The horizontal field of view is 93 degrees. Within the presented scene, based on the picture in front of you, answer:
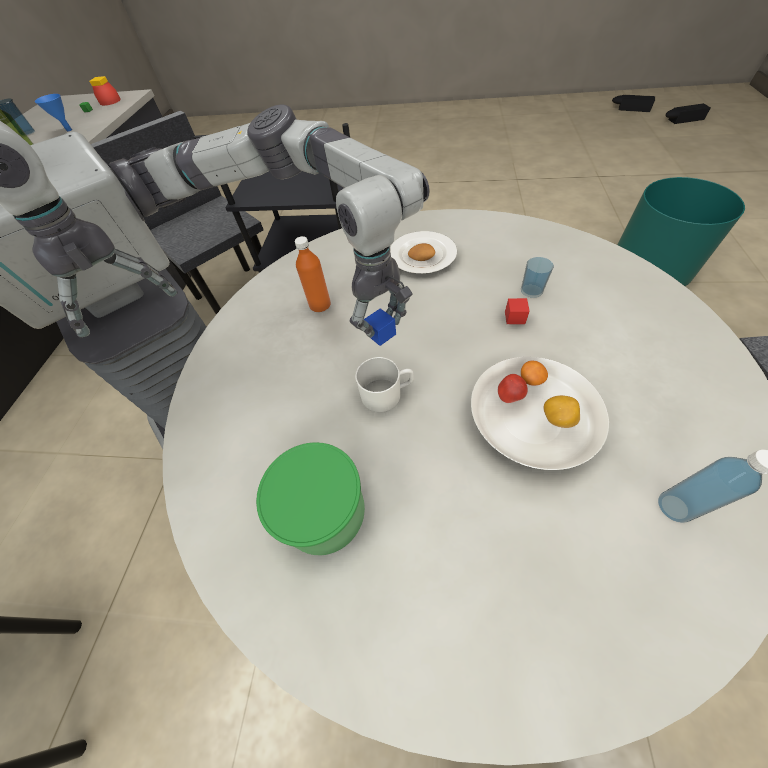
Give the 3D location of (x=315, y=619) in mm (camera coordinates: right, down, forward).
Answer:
(-120, 414, 643)

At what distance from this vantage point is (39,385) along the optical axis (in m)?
2.009

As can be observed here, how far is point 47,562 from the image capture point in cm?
146.7

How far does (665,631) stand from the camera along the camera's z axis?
0.595 m

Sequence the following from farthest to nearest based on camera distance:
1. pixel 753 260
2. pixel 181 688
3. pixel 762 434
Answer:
pixel 753 260, pixel 181 688, pixel 762 434

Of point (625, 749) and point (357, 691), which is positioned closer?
point (357, 691)

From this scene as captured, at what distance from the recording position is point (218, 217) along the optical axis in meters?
1.945

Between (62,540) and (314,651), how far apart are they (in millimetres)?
1519

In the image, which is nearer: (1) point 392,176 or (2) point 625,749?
(1) point 392,176

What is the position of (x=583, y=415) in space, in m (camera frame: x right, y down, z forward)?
(0.439, 0.069, 0.806)

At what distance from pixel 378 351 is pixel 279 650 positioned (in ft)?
2.190

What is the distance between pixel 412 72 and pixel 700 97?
8.850 feet

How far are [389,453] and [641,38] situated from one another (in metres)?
4.728

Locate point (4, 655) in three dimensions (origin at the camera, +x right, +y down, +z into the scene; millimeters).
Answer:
(-1344, 961, 1296)

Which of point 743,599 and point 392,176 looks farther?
point 743,599

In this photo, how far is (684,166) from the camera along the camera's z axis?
9.015 feet

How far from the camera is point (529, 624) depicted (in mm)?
615

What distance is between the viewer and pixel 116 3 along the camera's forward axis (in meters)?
3.344

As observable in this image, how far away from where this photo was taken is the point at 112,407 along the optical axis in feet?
6.180

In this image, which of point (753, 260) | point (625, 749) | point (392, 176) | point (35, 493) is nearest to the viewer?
point (392, 176)

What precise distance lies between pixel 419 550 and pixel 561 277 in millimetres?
874

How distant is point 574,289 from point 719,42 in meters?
4.347

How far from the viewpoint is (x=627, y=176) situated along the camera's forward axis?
2732 millimetres
